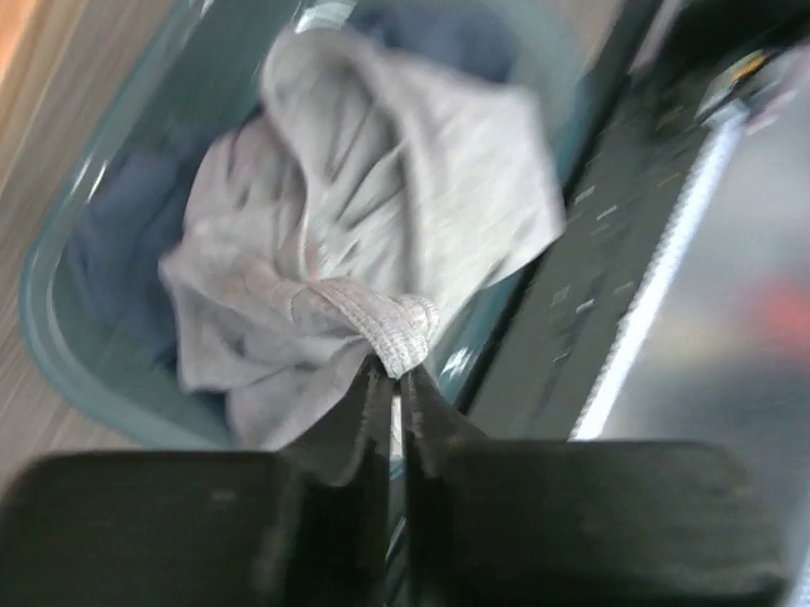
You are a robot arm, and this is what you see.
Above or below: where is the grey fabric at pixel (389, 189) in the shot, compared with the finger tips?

Above

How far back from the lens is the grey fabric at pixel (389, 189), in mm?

250 mm

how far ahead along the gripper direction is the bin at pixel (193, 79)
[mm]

211 mm

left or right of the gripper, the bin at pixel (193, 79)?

Left

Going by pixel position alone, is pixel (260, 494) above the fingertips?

No

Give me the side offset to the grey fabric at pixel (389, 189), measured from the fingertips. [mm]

Left 4 mm

